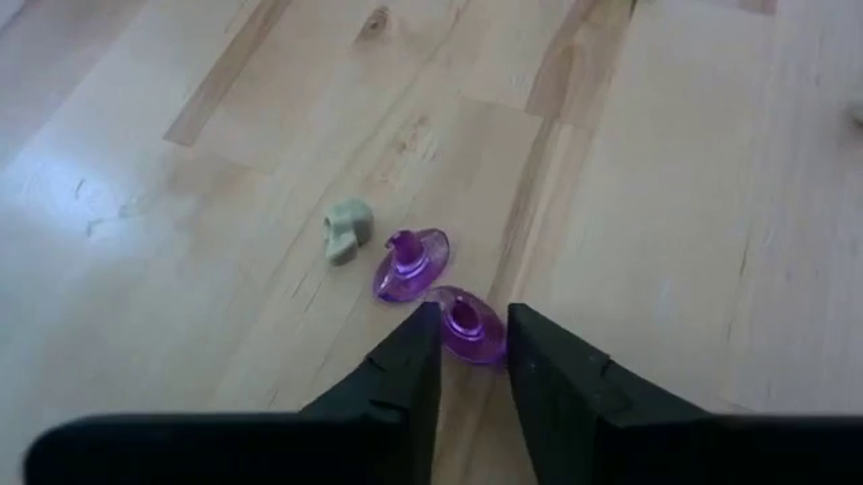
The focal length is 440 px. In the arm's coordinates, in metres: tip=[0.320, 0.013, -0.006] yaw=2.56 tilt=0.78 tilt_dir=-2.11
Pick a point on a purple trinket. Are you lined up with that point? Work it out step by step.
Purple trinket: at (471, 325)
Going straight down, the gripper lands at: (475, 322)
Error right in the picture: about -0.002 m
Error up in the picture: about -0.001 m
Picture right, in the arm's axes = (cos(yaw), sin(yaw)) = (cos(2.56), sin(2.56)) = (-0.836, 0.549)
Picture up, in the arm's axes = (-sin(yaw), cos(yaw)) = (-0.549, -0.836)
Move = error right * picture right + error up * picture up = -0.002 * (-0.836, 0.549) + (-0.001) * (-0.549, -0.836) = (0.002, 0.000) m
New position = tip + move = (0.320, 0.013) + (0.002, 0.000) = (0.322, 0.013) m
Length of the move = sqrt(0.002^2 + 0.000^2) = 0.002 m
Lined up (within 0.02 m)? 0.002 < 0.02, so yes
